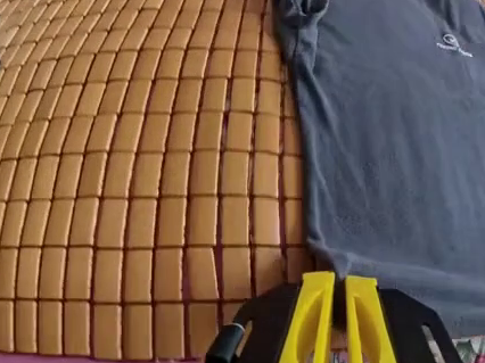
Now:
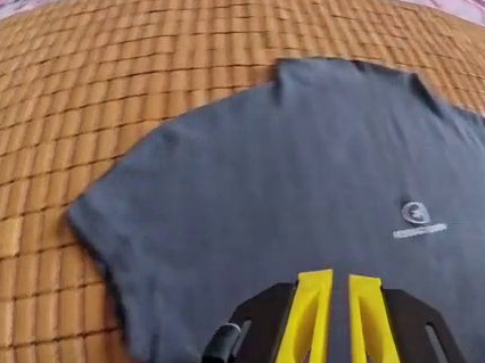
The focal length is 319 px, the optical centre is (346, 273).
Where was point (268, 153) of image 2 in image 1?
[364, 4]
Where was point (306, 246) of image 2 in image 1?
[387, 53]
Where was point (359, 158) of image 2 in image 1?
[426, 28]
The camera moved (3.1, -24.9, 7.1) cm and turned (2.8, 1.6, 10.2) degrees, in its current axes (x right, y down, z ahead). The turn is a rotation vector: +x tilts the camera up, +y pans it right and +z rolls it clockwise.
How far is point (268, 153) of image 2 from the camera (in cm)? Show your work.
Same point in image 1: (364, 4)
Lens distortion: too large to triangulate
Estimated depth ≈ 32.5 cm
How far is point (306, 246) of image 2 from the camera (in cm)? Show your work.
Same point in image 1: (387, 53)
Lens distortion: too large to triangulate
Estimated depth ≈ 30.6 cm
